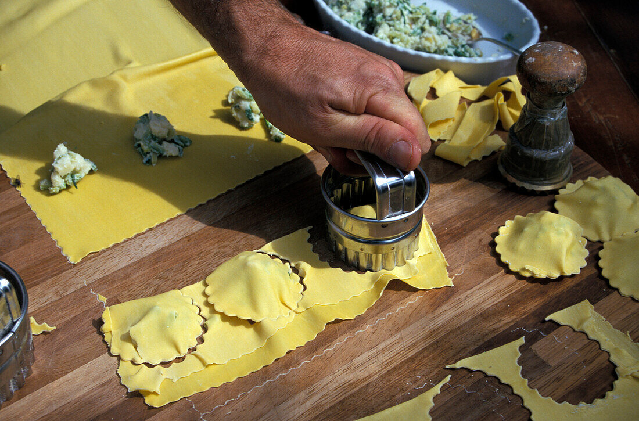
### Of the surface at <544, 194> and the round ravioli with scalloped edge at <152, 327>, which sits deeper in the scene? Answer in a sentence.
Given the surface at <544, 194> and the round ravioli with scalloped edge at <152, 327>, the farther one from the lens is the surface at <544, 194>.

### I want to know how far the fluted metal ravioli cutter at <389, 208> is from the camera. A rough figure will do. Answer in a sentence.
Relative to the camera, the fluted metal ravioli cutter at <389, 208> sits at a depth of 574 mm.

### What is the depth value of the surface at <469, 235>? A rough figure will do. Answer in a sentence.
The camera sees the surface at <469, 235> at a depth of 655 mm.

